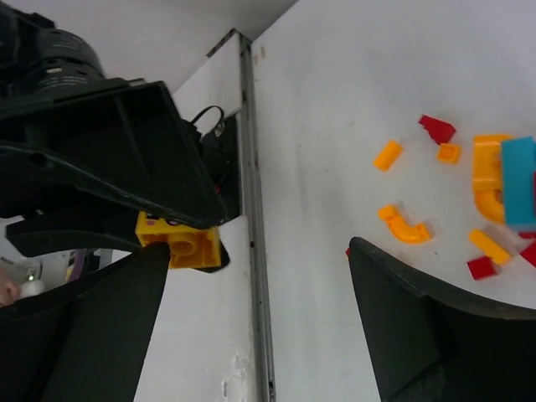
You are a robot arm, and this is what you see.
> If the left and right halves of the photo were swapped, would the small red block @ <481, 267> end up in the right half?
no
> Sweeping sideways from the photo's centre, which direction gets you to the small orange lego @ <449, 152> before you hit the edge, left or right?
right
